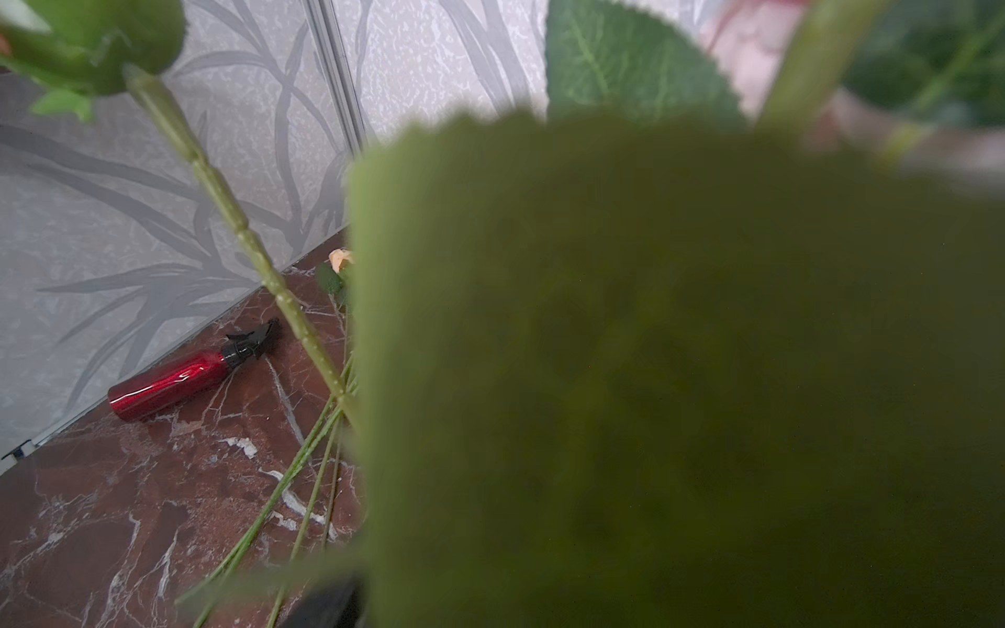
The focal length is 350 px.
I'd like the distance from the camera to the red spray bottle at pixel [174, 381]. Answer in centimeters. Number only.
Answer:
44.7
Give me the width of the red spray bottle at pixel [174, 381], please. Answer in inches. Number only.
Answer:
1.9
